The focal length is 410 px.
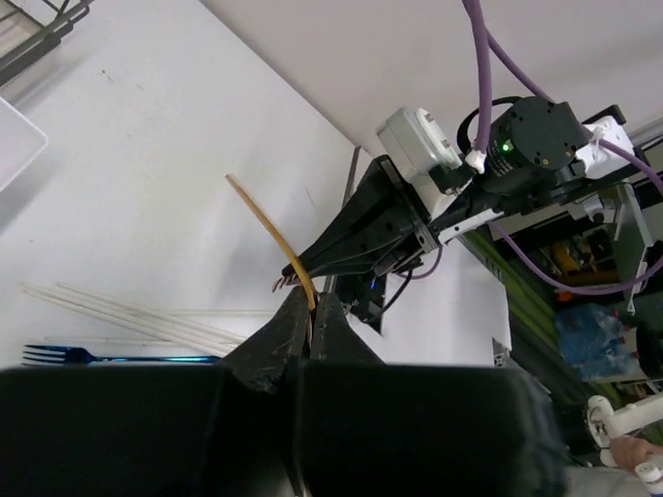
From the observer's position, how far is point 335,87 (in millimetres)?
794

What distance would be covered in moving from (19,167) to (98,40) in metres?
0.339

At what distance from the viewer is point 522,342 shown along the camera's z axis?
120.86 inches

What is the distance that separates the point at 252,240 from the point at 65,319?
10.00 inches

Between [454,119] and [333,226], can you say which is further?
[454,119]

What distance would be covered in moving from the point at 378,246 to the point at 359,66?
0.567 m

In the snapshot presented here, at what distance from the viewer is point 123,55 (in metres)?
0.548

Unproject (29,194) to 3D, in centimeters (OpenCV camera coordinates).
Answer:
(-30.2, -5.8, 40.2)

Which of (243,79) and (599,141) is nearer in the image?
(599,141)

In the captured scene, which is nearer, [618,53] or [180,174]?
[180,174]

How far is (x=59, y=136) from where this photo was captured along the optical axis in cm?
44.5

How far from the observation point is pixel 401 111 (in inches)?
9.66

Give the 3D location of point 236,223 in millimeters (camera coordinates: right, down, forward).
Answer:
(-133, -41, 572)

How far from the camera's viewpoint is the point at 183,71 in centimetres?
61.3

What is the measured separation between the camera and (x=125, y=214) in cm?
46.3

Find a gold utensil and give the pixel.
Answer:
(272, 233)

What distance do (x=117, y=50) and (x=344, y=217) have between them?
1.474ft

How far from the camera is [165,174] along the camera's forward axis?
52.2 centimetres
